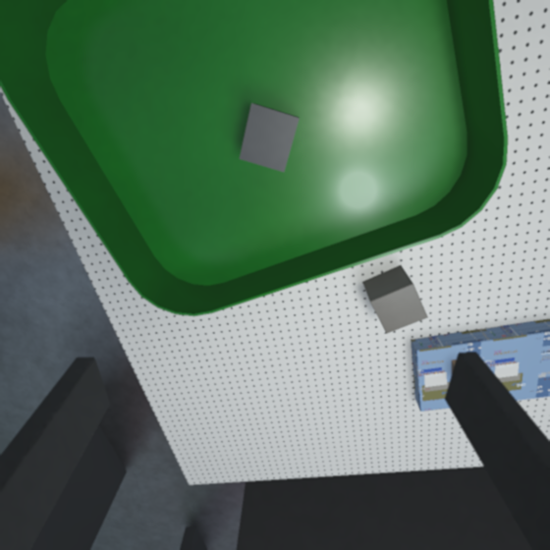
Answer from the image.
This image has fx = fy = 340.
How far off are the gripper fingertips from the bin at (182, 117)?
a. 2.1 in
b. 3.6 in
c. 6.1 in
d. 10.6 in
d
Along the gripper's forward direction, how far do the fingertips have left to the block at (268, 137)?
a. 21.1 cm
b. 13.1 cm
a
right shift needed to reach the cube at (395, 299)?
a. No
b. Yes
b
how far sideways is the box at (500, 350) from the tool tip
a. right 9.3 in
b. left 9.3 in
a
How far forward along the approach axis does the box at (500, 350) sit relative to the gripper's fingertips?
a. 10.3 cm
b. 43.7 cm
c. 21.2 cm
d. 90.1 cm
c
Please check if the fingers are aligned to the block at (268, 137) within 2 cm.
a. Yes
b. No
b
